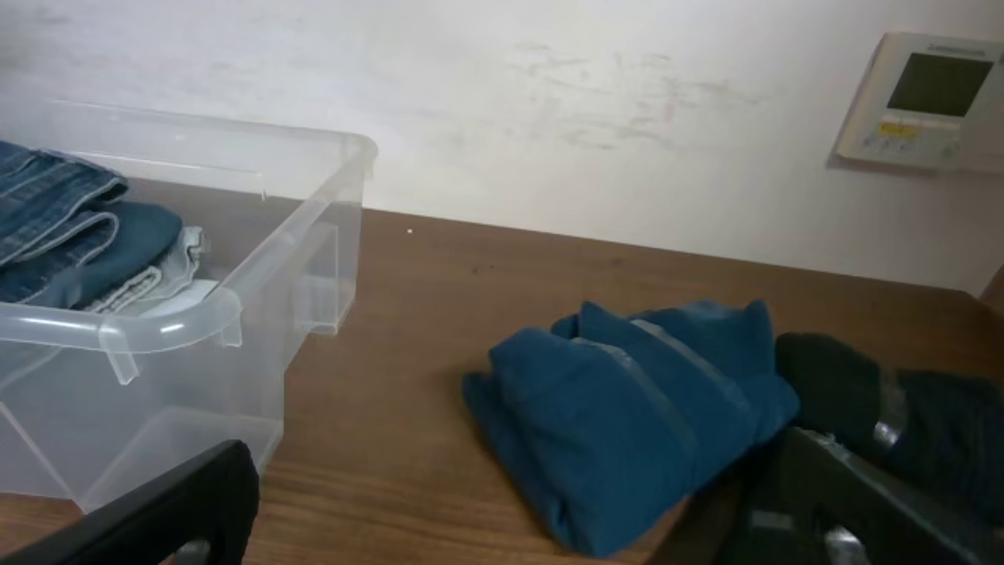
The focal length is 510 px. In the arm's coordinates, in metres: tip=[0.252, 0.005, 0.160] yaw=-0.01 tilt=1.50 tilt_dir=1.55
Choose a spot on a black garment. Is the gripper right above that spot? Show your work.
Black garment: pixel (946, 452)
Where the gripper would land: below the image
Gap right in the image ≈ 0.305 m
Gap up in the image ≈ 0.165 m
Image right, in the arm's axes = (cos(yaw), sin(yaw)) = (cos(-0.01), sin(-0.01)) = (1.000, -0.010)
Image up, in the arm's axes = (-sin(yaw), cos(yaw)) = (0.010, 1.000)
Move = gap right · image right + gap up · image up = 0.305 · (1.000, -0.010) + 0.165 · (0.010, 1.000) = (0.307, 0.162) m
Goal = tip + move = (0.252, 0.005) + (0.307, 0.162) = (0.559, 0.167) m
Distance to move = √(0.307² + 0.162²) = 0.347 m
Lined up (within 0.02 m)? 0.347 ≥ 0.02, so no
